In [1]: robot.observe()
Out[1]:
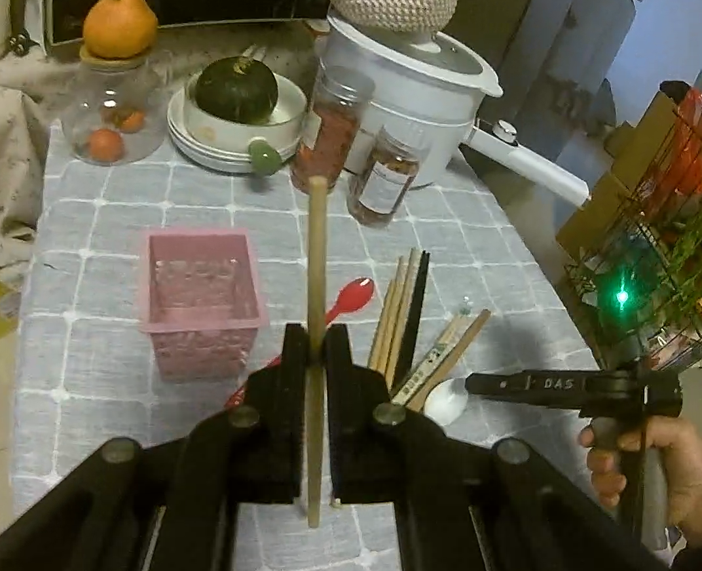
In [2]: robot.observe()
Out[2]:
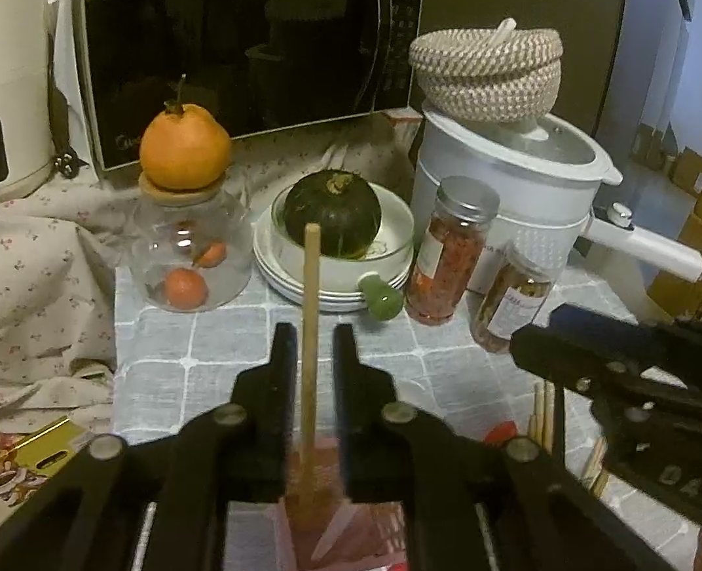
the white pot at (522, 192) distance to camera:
34.2 centimetres.
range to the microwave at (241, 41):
34.5 centimetres.
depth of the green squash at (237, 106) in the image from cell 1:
39.3 centimetres.
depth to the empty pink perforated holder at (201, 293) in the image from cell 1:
30.2 centimetres.
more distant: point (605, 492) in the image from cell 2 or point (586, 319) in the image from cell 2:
Point (605, 492) in the image from cell 2.
